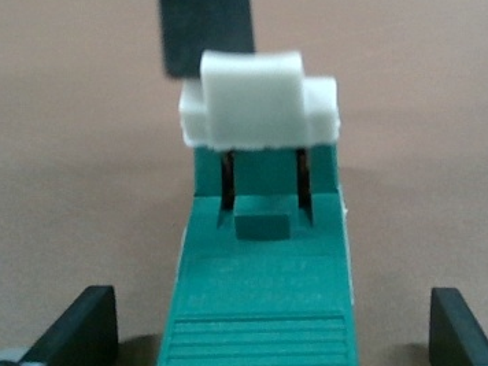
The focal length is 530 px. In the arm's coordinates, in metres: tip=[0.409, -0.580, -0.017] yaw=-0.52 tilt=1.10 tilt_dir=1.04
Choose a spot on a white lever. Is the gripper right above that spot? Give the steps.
White lever: pixel (257, 100)
Going straight down, the gripper lands at: (275, 319)
Error right in the picture ≈ -0.002 m
Error up in the picture ≈ 0.007 m
Picture right, in the arm's axes = (cos(yaw), sin(yaw)) = (cos(-0.52), sin(-0.52)) = (0.868, -0.497)
Picture up, in the arm's axes = (-sin(yaw), cos(yaw)) = (0.497, 0.868)
Move = error right × picture right + error up × picture up = -0.002 × (0.868, -0.497) + 0.007 × (0.497, 0.868) = (0.002, 0.007) m
Goal = tip + move = (0.409, -0.580) + (0.002, 0.007) = (0.411, -0.573) m
Distance to move = √(0.002² + 0.007²) = 0.007 m
Lined up (within 0.02 m)? 0.007 < 0.02, so yes
